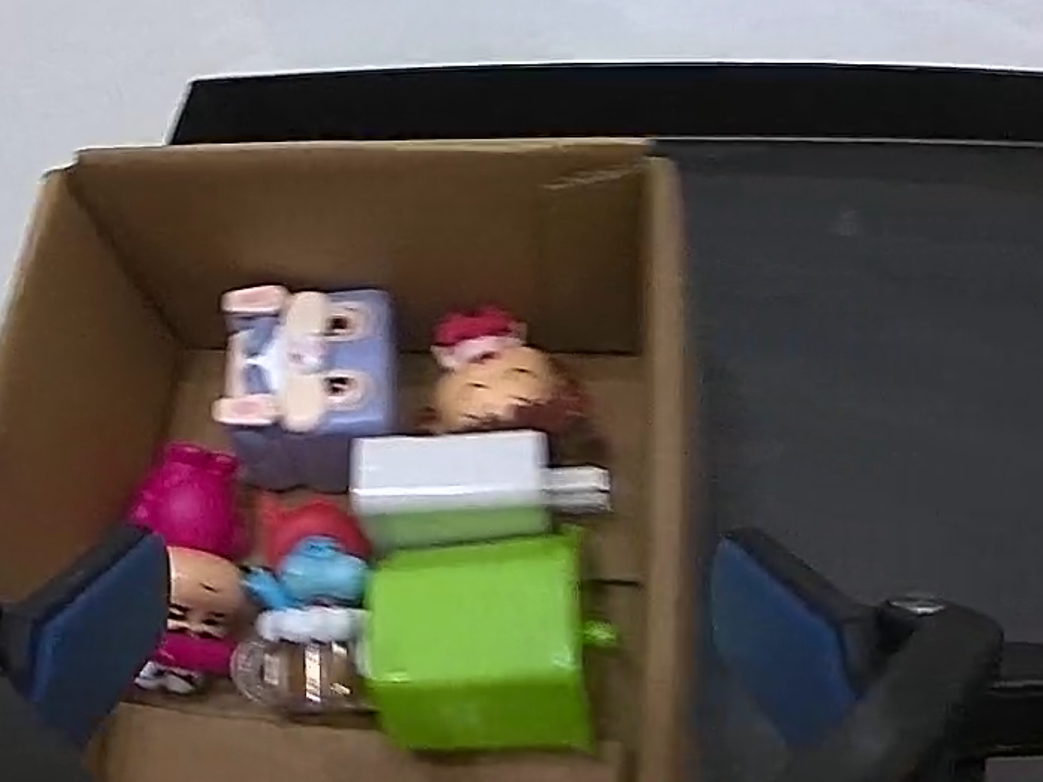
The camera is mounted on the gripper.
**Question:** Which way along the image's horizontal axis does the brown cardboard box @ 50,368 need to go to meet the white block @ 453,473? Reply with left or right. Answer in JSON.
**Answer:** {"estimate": "right"}

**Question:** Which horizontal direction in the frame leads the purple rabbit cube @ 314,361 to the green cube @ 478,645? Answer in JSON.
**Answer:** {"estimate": "right"}

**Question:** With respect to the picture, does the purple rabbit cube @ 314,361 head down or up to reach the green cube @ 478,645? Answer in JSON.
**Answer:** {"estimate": "down"}

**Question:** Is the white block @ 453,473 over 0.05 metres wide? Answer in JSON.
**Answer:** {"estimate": false}

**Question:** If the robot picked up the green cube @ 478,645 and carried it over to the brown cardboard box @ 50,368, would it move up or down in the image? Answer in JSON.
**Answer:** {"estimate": "up"}

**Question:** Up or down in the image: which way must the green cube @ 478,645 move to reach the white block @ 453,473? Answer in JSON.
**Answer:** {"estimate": "up"}

